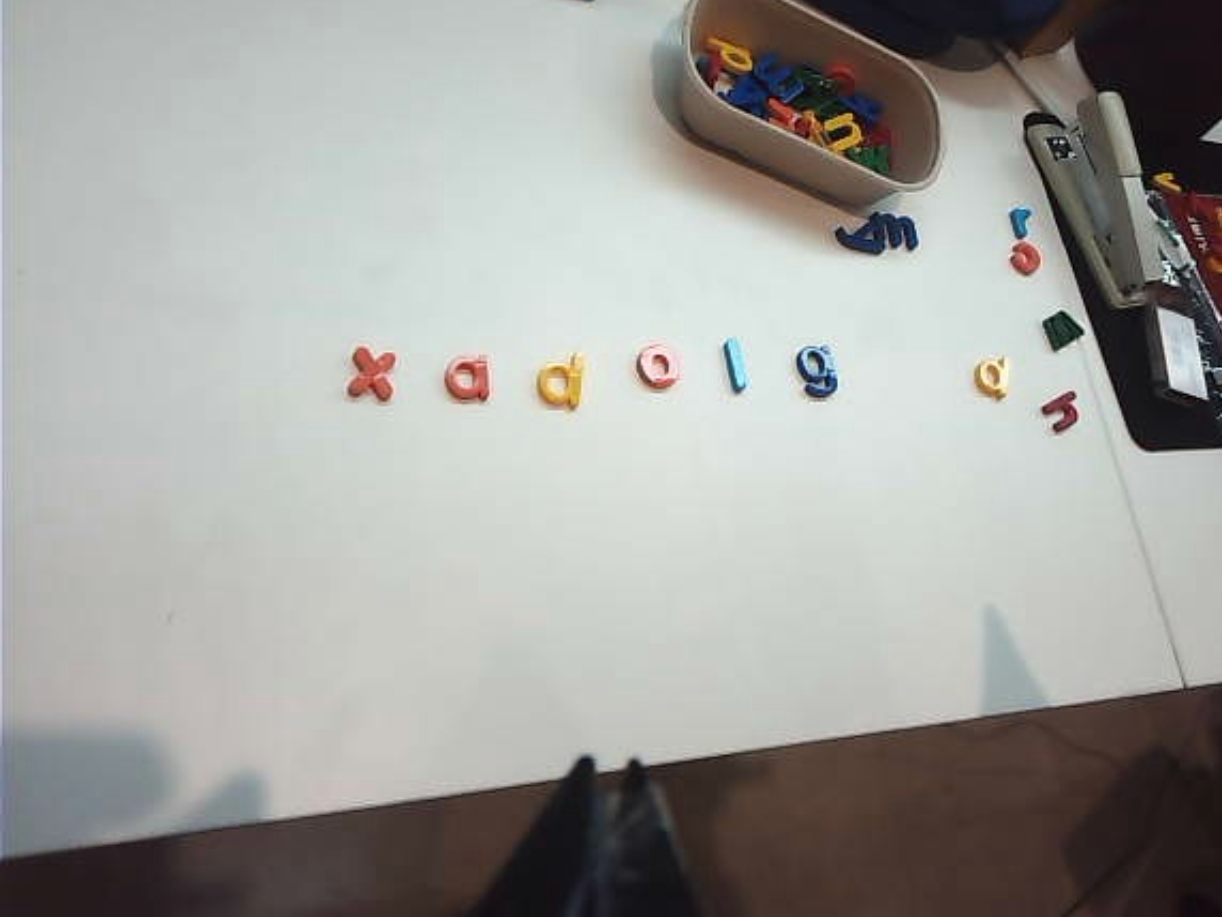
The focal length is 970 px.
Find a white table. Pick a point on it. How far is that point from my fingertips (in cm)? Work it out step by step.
Where the fingertips would meet: at (607, 795), depth ~ 9.5 cm
White table: at (257, 148), depth ~ 49.1 cm
Forward = object depth - fingertip depth = 49.1 - 9.5 = 39.6 cm
Right of the fingertips ~ -21.5 cm
Down from the fingertips ~ -16.8 cm
Total distance = sqrt(forward**2 + right**2 + down**2) = sqrt(39.6**2 + (-21.5)**2 + (-16.8)**2) = 48.1 cm
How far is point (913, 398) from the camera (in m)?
0.614
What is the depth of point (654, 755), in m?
0.459
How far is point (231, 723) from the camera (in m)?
0.392
